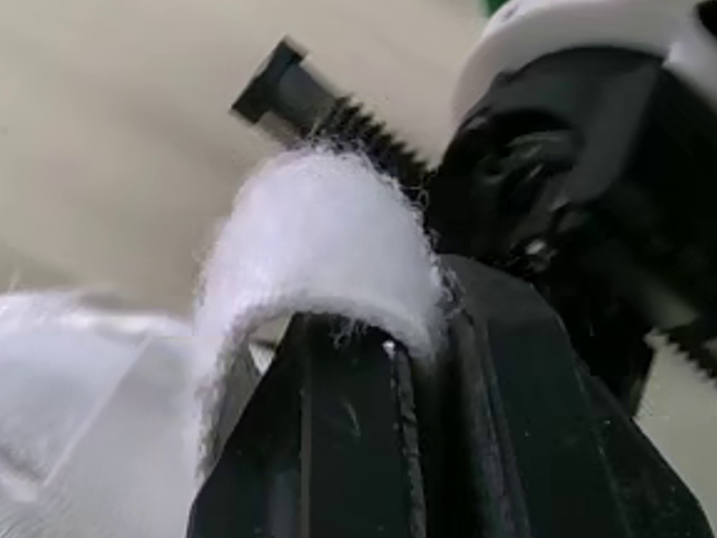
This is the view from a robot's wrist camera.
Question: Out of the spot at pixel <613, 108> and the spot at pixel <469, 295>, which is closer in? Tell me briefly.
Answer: The spot at pixel <469, 295>, I think.

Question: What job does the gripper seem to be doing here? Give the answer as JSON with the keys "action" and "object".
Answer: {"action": "gripping", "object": "fuzzy white cloth"}

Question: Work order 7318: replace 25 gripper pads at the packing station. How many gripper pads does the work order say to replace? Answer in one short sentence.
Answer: The work order says to replace 25 gripper pads.

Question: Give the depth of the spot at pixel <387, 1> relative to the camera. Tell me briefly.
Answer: It's about 31.8 cm away.

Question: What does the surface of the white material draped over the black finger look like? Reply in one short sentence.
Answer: It looks soft and fuzzy, with fine stray fibers along its edges.

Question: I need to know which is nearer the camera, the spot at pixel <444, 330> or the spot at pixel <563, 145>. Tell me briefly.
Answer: I'd say the spot at pixel <444, 330>.

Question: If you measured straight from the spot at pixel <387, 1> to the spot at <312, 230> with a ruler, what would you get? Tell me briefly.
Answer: The distance is about 25.4 cm.

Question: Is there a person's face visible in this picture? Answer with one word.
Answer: No

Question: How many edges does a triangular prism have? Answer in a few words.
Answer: Nine edges

